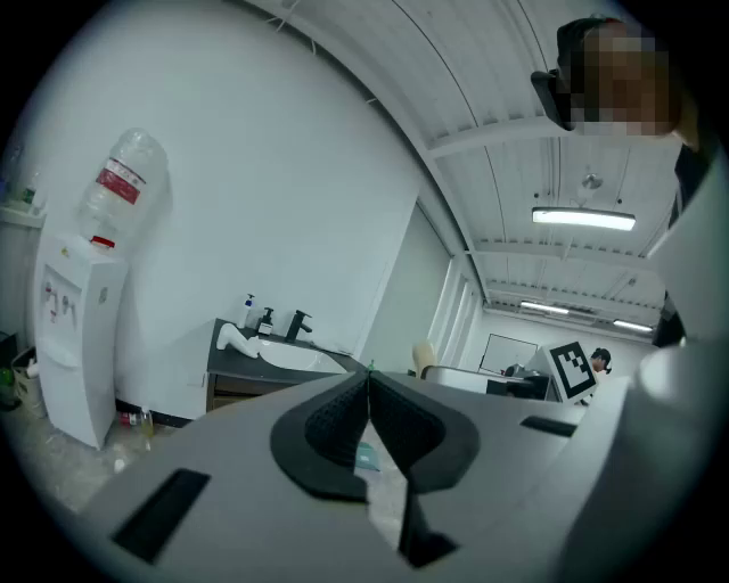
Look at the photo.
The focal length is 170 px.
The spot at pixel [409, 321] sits 208 cm from the camera.
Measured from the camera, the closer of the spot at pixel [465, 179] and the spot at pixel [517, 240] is the spot at pixel [465, 179].
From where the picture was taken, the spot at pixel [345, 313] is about 122 cm away.
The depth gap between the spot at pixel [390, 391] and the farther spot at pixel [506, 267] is 275 cm.
